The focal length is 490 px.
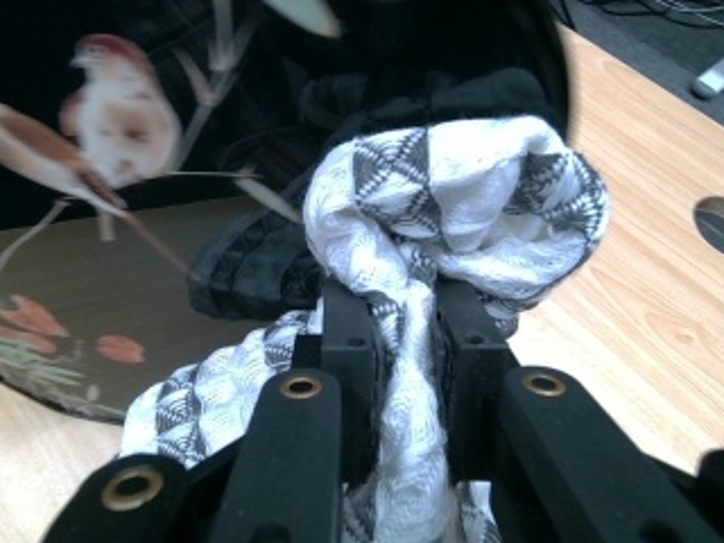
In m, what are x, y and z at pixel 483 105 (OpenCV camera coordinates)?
(0.019, -0.026, 0.078)

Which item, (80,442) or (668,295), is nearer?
(80,442)

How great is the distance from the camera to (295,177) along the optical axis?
95mm

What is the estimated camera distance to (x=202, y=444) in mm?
90

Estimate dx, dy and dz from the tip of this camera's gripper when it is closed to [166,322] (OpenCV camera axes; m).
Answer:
(-0.067, 0.009, 0.038)

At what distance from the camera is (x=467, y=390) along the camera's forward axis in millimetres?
76

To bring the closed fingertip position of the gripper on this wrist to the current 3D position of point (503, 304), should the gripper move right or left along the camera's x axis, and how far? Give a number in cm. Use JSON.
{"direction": "right", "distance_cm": 2.1}

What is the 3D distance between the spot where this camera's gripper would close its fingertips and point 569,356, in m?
0.19

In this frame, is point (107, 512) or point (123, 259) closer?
point (107, 512)

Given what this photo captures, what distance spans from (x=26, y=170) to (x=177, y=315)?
56mm

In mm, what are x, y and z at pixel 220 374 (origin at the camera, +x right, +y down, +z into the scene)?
(-28, 20, 97)

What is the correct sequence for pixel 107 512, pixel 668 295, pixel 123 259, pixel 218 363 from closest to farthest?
pixel 107 512 → pixel 218 363 → pixel 123 259 → pixel 668 295

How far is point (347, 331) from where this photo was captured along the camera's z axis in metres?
0.08

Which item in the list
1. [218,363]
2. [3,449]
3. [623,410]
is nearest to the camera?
[218,363]

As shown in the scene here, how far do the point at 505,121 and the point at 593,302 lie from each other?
0.24m

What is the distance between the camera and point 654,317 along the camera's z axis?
283 millimetres

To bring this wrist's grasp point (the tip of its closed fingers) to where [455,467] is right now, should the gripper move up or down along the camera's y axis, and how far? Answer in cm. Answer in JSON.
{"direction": "down", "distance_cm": 2.5}

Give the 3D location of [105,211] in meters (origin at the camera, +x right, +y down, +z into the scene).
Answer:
(-0.061, -0.014, 0.114)

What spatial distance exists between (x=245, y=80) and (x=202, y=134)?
0.051ft

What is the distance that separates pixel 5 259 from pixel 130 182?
0.06 metres

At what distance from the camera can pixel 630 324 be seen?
0.28 meters

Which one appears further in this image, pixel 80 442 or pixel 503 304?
pixel 80 442

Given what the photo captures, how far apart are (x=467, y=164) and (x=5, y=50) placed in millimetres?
82

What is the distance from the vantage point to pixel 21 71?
86mm

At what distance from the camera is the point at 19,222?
119 mm

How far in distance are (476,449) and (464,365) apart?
1.5 cm

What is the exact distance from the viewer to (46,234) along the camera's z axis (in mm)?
122
